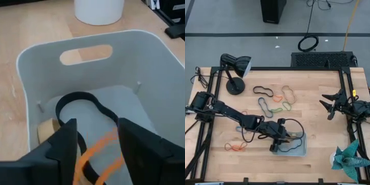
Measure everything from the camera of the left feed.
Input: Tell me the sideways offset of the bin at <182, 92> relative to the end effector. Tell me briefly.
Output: Best guess: 3.1 inches right.
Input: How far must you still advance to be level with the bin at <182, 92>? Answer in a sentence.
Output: I'd say 1.5 inches.
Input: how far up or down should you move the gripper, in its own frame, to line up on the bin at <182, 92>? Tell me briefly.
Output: Target offset 0.3 inches up.
